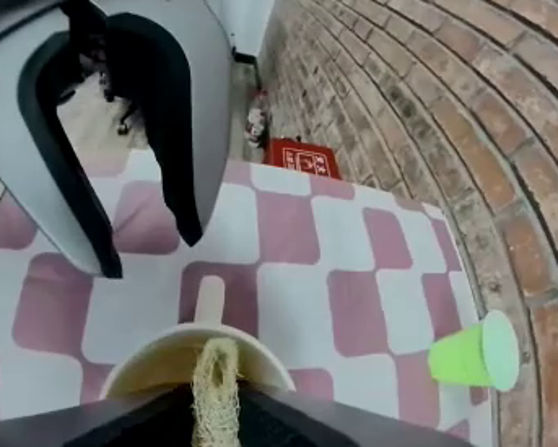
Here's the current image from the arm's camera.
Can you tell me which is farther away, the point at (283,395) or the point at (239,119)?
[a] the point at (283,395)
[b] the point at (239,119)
b
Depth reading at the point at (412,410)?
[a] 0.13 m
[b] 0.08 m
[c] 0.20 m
c
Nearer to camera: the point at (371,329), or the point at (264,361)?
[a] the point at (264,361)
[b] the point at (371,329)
a
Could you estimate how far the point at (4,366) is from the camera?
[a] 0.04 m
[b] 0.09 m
b
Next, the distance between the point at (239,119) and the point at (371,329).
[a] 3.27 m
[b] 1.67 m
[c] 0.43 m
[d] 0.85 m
b
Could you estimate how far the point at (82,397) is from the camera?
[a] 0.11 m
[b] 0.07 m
a
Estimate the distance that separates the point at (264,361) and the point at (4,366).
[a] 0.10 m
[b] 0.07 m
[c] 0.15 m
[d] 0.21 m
d
